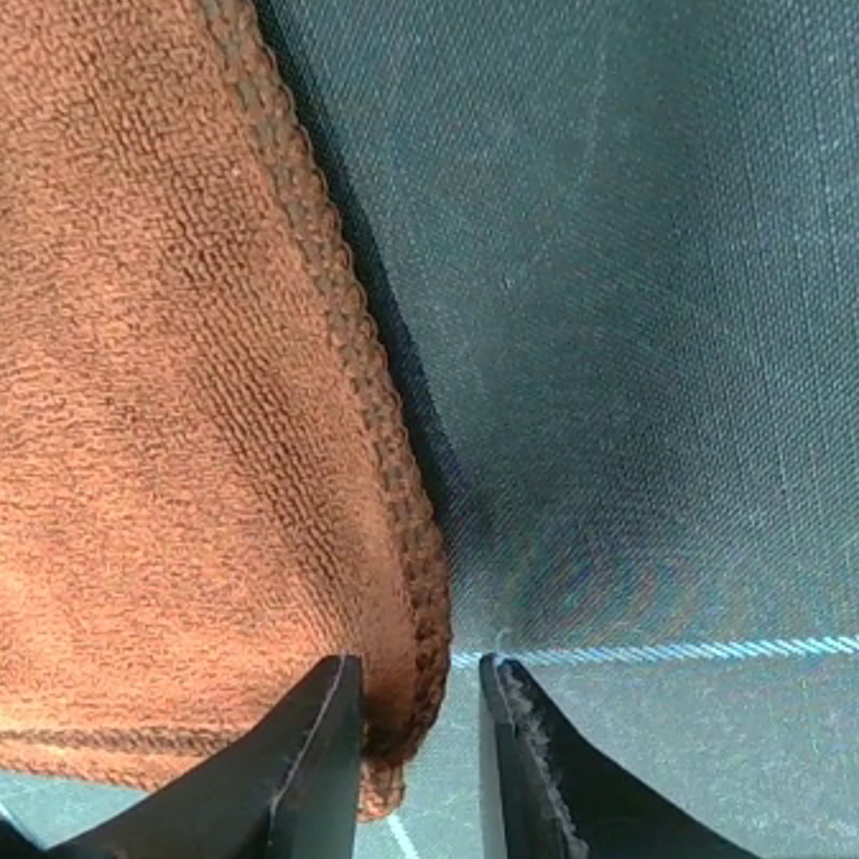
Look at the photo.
[request] Teleop check — nudging the hand 4cm forward, would it still be short of the brown towel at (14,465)? Reply YES or NO.
[reply] NO
[request] Is the brown towel left or right of the robot hand?
[reply] Left
